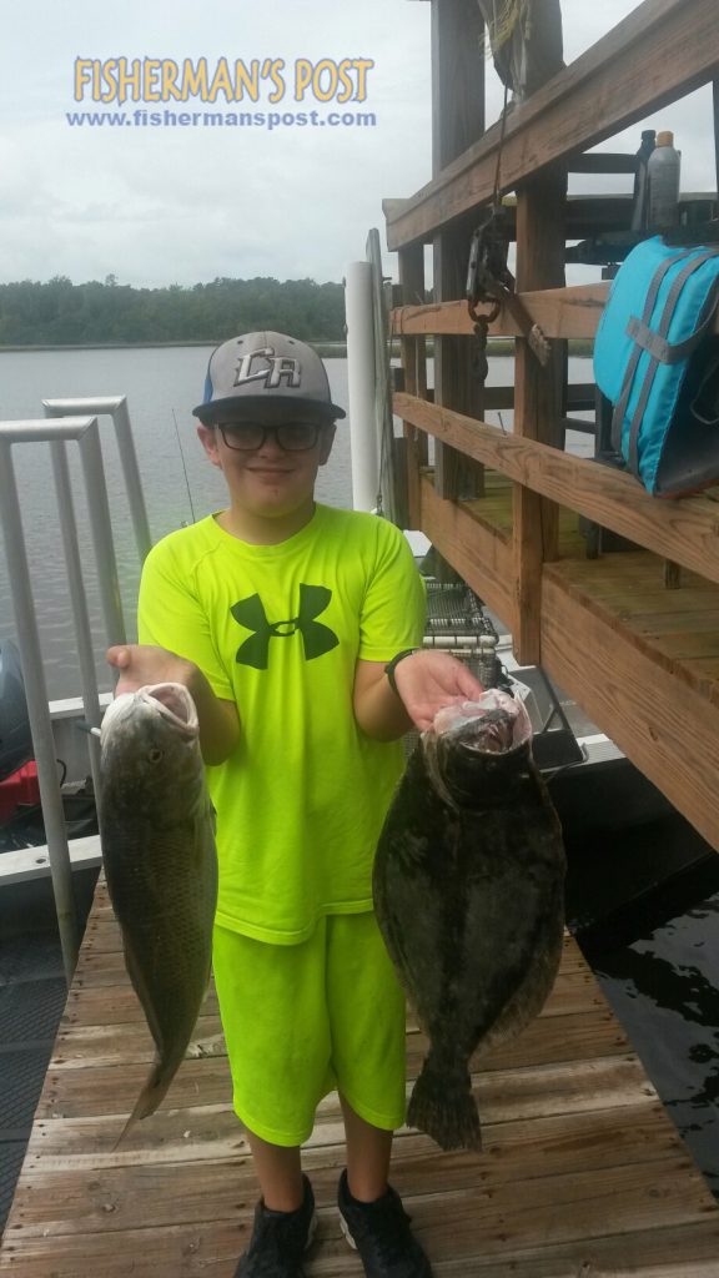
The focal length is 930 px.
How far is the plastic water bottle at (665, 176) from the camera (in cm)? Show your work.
Endpoints: (665, 130), (661, 233)
Real span ≈ 37.9 cm
Apparent span = sqrt((665 - 661)^2 + (233 - 130)^2) = 103 px
Distance from the camera = focal length * real span / apparent span = 930 * 37.9 / 103 = 342.2 cm
